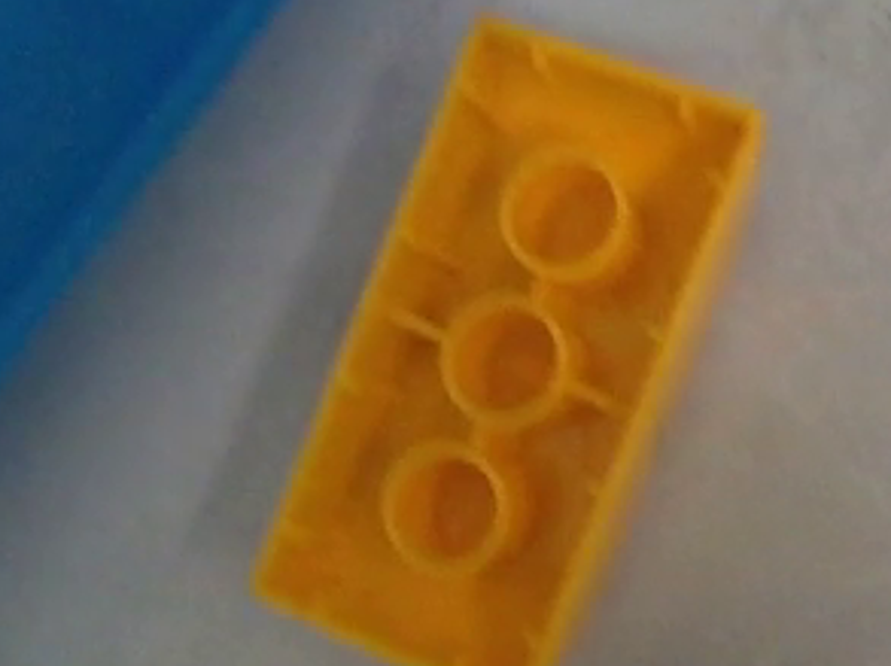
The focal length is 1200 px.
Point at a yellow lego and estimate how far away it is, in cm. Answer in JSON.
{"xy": [536, 299], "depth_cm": 12.0}
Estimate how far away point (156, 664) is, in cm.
14.6
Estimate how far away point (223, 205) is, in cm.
14.9
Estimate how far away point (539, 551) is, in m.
0.121
